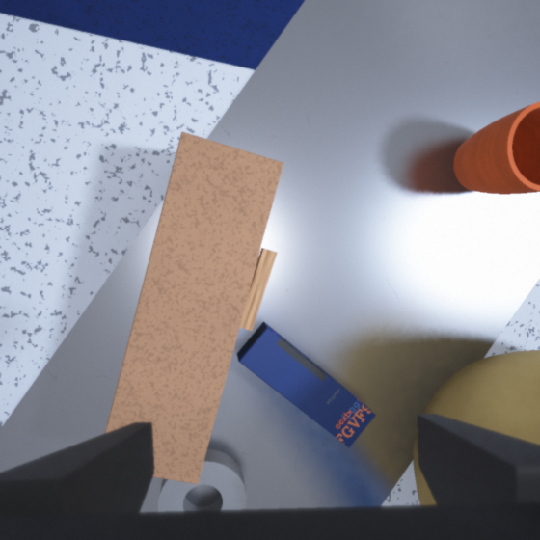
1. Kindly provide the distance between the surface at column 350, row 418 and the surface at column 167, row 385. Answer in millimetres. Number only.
159
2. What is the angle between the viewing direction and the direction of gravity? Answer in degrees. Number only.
10
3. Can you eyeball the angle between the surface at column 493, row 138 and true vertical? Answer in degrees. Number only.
2
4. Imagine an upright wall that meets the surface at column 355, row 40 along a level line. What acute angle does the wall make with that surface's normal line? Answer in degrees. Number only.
0
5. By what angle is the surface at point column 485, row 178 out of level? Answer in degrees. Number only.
86
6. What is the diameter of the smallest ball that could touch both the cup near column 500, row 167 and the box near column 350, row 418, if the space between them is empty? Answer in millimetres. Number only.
197
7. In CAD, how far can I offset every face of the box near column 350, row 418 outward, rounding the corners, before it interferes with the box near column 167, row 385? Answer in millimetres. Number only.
12
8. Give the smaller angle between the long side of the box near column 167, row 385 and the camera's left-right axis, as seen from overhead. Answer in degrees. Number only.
75
